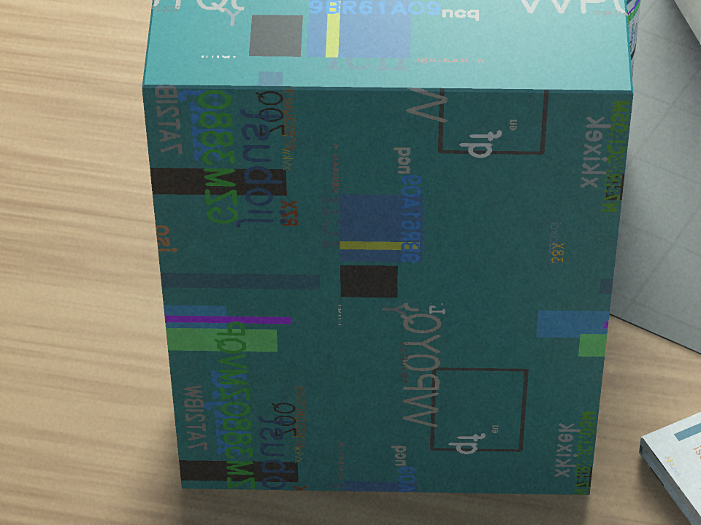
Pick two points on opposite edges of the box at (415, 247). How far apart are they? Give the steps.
Real span ≈ 15.4 cm
Opposite edges: (158, 247), (616, 247)
Span in pixels = 616 − 158 = 458 px
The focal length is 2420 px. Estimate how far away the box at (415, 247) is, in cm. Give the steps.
Depth = focal length × real span ÷ span in pixels = 2420 × 15.4 ÷ 458 = 81.4 cm
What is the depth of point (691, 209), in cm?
101.2
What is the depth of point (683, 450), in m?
0.91
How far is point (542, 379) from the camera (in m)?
0.86
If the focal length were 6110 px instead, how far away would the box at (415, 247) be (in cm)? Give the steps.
Depth = focal length × real span ÷ span in pixels = 6110 × 15.4 ÷ 458 = 205.4 cm
